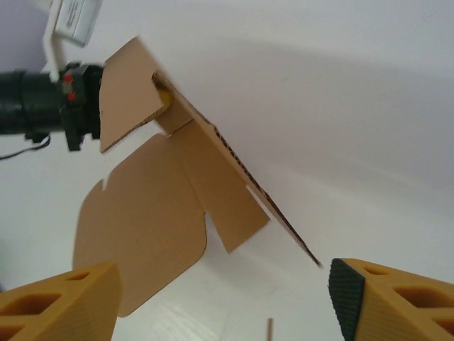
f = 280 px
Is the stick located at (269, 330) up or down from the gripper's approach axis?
down
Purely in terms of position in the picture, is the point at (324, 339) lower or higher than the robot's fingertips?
lower
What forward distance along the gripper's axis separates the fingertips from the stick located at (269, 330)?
0.102 metres
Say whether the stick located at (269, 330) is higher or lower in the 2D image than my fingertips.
lower
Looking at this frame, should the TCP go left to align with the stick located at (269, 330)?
no
